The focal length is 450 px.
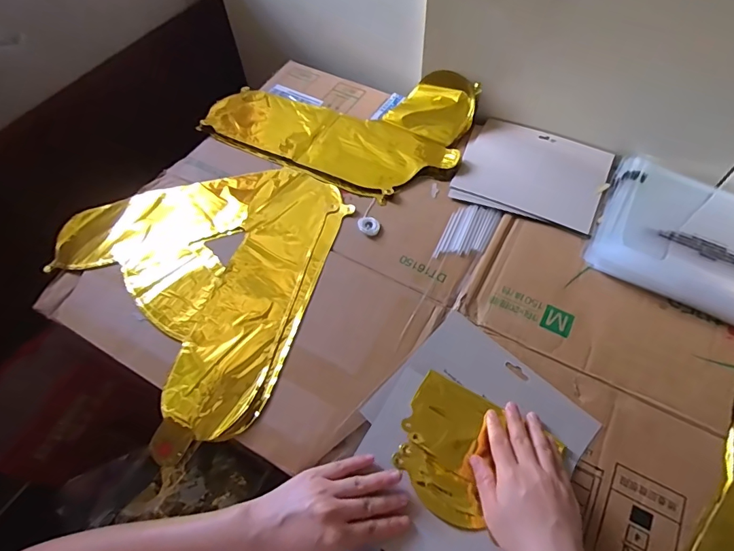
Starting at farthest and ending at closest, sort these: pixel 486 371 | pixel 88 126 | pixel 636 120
pixel 88 126 → pixel 636 120 → pixel 486 371

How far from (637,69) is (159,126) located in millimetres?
1043

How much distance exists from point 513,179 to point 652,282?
0.224m

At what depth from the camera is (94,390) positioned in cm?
100.8

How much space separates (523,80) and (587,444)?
503 mm

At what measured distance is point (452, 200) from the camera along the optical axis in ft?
2.084

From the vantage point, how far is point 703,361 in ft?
1.647

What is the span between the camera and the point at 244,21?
1.016m

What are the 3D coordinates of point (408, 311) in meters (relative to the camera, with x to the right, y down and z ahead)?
(0.050, 0.044, 0.546)

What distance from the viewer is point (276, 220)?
63.1 centimetres

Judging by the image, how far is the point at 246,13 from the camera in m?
1.010

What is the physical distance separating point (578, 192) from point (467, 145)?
176mm

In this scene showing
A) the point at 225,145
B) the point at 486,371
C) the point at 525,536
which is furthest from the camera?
the point at 225,145

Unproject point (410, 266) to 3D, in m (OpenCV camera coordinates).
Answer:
(0.057, -0.011, 0.580)

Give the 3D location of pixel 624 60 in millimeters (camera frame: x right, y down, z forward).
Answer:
(346, -288, 601)

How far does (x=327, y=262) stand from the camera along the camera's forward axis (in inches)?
23.13

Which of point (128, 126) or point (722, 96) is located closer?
point (722, 96)

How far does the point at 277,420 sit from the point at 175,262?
0.856 feet

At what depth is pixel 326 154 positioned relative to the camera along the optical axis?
2.270 feet

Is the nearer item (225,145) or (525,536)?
(525,536)

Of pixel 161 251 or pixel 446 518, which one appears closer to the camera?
pixel 446 518

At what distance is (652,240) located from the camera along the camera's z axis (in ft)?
1.866

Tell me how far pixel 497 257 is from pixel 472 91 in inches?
11.07
